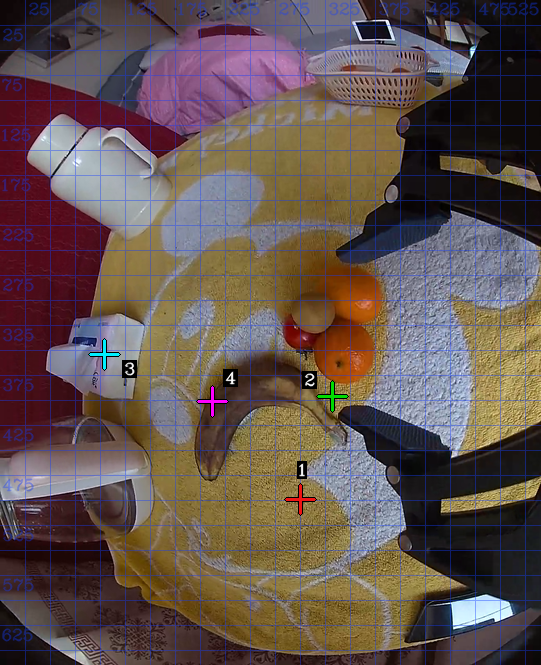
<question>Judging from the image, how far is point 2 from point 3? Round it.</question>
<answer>23 centimetres</answer>
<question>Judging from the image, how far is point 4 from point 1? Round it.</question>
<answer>10 centimetres</answer>
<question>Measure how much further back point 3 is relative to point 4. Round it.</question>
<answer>4 centimetres</answer>
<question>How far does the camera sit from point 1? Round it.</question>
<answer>16 centimetres</answer>
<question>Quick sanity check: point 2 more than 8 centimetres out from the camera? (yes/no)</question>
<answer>Yes</answer>
